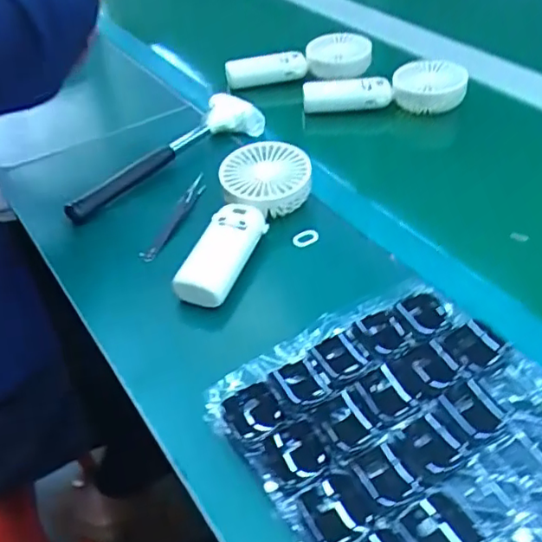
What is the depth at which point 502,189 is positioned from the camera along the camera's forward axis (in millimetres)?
729

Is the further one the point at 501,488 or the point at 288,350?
the point at 288,350

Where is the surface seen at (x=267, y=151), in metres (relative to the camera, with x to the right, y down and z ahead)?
(-0.003, -0.116, 0.553)

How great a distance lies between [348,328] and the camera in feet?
1.369

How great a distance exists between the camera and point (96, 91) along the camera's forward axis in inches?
34.04

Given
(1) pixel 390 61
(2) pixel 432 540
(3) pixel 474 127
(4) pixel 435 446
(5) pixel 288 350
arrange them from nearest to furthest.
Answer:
1. (2) pixel 432 540
2. (4) pixel 435 446
3. (5) pixel 288 350
4. (3) pixel 474 127
5. (1) pixel 390 61

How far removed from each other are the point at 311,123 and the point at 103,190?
29.0cm

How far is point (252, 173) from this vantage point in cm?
54.9

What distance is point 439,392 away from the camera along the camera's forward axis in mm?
373

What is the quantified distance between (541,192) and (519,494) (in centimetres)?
49.4

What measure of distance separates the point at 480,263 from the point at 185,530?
59.7 cm

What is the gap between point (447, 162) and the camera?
0.723 m

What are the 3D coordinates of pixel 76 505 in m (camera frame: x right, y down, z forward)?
(-0.295, 0.356, 0.865)

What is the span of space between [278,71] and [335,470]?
55.3 cm

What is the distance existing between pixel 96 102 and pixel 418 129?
0.511m

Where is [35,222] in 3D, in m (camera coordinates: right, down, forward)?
(-0.327, -0.067, 0.790)

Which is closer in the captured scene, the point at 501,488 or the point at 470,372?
the point at 501,488

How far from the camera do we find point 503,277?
0.753 meters

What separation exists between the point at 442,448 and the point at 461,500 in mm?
33

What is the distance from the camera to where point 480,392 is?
1.222 ft

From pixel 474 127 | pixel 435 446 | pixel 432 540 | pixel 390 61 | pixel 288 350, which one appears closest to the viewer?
pixel 432 540

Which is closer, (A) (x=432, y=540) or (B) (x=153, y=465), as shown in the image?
(A) (x=432, y=540)

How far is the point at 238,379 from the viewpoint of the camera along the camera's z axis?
0.388 m
